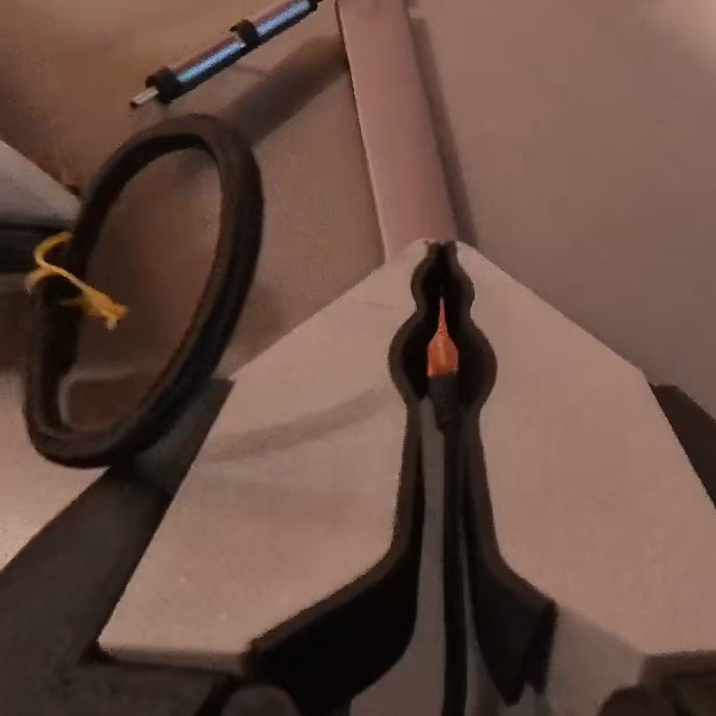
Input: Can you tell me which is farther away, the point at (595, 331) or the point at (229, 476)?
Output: the point at (595, 331)
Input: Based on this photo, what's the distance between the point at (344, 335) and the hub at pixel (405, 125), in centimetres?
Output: 11.6 centimetres
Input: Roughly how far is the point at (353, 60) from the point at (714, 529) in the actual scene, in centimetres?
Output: 18.0 centimetres
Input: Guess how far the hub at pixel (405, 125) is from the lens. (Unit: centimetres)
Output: 20.1 centimetres
